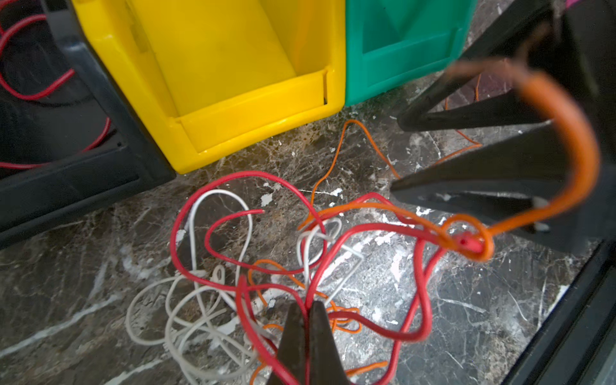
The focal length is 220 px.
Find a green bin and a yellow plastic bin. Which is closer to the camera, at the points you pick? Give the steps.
Green bin: pixel (398, 28), depth ≈ 21.7 cm
Yellow plastic bin: pixel (225, 72), depth ≈ 17.2 cm
Comparison: 17.2 < 21.7
Closer to the camera: yellow plastic bin
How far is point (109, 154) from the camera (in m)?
0.108
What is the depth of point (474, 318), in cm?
17.9
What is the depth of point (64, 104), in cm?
14.5
